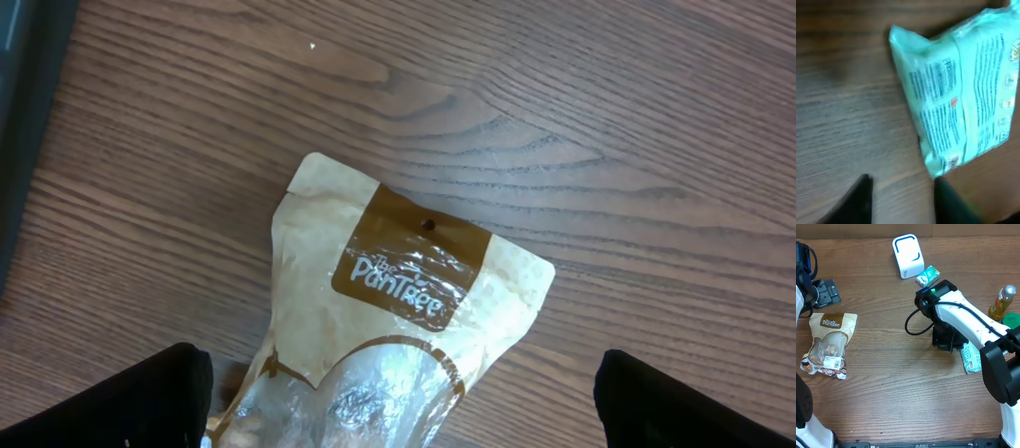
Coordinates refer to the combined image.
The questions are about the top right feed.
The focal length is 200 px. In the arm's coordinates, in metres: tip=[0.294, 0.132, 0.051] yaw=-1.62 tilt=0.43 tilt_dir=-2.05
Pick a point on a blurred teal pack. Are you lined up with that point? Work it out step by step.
Blurred teal pack: at (967, 93)
Where the gripper would land: (877, 119)
Gap right in the image ≈ 0.051 m
Gap up in the image ≈ 0.023 m
Image right, in the arm's axes = (cos(yaw), sin(yaw)) = (cos(-1.62), sin(-1.62)) = (-0.049, -0.999)
Image up, in the arm's axes = (-sin(yaw), cos(yaw)) = (0.999, -0.049)
Move = gap right × image right + gap up × image up = 0.051 × (-0.049, -0.999) + 0.023 × (0.999, -0.049) = (0.020, -0.052) m
New position = tip + move = (0.294, 0.132) + (0.020, -0.052) = (0.314, 0.080) m
Distance to move = √(0.020² + (-0.052)²) = 0.056 m
Lined up (within 0.02 m)? 0.056 ≥ 0.02, so no
